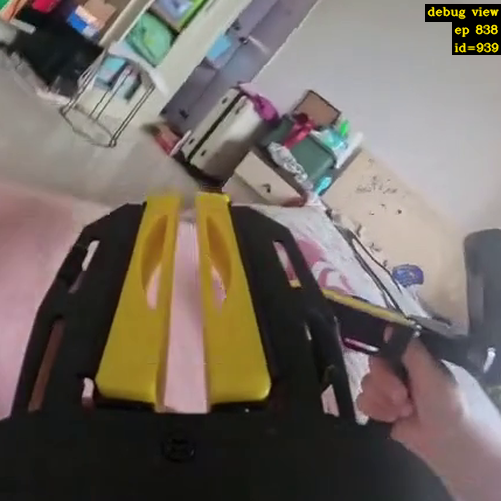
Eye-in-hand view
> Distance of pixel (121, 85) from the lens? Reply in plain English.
Measured from the camera, pixel (121, 85) is 2.50m away.
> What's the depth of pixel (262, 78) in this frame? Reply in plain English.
The estimated depth of pixel (262, 78) from the camera is 3.22m.
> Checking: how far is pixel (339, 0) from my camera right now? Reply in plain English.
In camera coordinates, pixel (339, 0) has a depth of 2.92m.
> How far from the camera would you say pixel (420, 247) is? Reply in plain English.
Relative to the camera, pixel (420, 247) sits at a depth of 3.03m.
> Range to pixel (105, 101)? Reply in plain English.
The photo places pixel (105, 101) at a depth of 2.39m.
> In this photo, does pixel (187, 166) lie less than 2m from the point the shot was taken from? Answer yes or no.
No.
